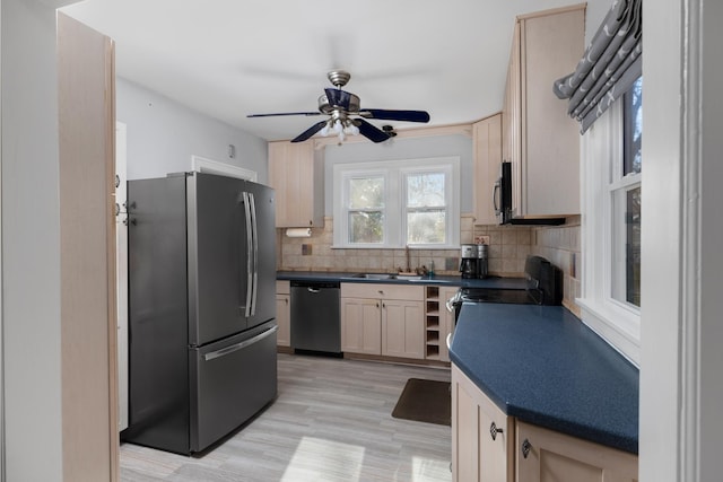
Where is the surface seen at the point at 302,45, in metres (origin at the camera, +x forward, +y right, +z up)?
(2.21, -0.36, 1.20)

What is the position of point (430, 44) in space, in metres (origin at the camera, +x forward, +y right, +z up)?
(2.24, 0.43, 1.22)

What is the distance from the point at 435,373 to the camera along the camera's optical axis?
351cm

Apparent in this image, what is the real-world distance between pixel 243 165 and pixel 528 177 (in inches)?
123

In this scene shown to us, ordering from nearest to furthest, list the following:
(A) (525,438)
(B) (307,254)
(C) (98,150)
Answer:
(A) (525,438) < (C) (98,150) < (B) (307,254)

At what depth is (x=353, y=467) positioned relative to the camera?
2.07 meters

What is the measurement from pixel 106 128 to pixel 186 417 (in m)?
1.79

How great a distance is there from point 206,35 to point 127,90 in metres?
0.99

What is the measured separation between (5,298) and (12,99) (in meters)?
0.43

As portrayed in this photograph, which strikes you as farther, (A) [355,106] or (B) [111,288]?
(A) [355,106]

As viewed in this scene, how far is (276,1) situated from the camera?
1812 mm

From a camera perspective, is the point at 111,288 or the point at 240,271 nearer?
the point at 111,288

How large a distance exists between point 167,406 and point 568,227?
8.82 feet

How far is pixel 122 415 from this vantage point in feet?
7.79

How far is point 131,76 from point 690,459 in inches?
131

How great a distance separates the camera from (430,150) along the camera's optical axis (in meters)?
4.12

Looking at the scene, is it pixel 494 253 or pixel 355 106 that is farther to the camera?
pixel 494 253

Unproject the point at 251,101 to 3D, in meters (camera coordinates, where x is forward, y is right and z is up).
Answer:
(3.11, -0.95, 1.21)

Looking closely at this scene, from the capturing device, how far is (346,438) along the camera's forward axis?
7.76ft

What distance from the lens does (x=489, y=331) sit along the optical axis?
5.53 feet

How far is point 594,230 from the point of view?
1.72 meters

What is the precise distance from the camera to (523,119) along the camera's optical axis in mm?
1867

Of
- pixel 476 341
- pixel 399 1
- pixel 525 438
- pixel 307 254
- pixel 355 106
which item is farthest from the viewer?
pixel 307 254
